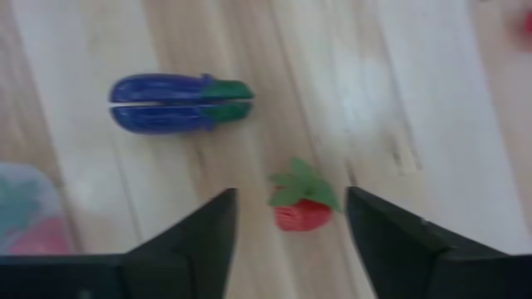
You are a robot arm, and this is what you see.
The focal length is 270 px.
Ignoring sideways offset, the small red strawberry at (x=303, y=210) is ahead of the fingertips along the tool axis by 12 millimetres.
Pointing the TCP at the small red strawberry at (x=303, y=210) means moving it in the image down.
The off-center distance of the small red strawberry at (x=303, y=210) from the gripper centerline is 6 millimetres right.
